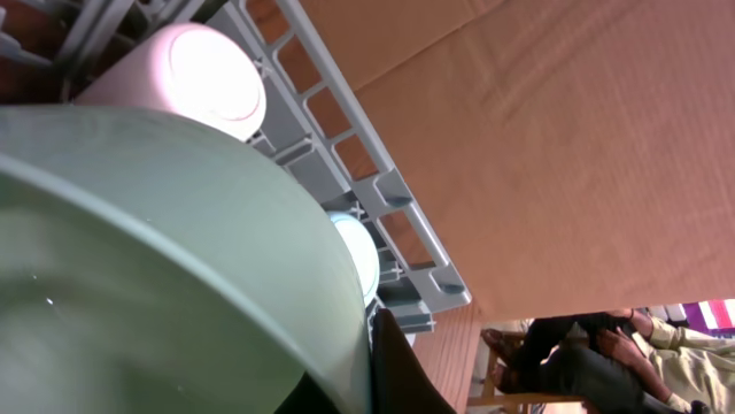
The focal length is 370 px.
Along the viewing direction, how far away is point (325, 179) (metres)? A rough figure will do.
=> 0.31 metres
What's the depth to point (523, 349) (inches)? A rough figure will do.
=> 67 inches
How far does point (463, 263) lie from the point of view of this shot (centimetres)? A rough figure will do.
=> 52 centimetres
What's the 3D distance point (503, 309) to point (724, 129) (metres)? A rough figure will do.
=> 0.32 metres
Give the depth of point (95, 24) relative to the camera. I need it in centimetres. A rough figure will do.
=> 21 centimetres
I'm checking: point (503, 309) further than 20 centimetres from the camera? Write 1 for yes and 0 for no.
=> 1
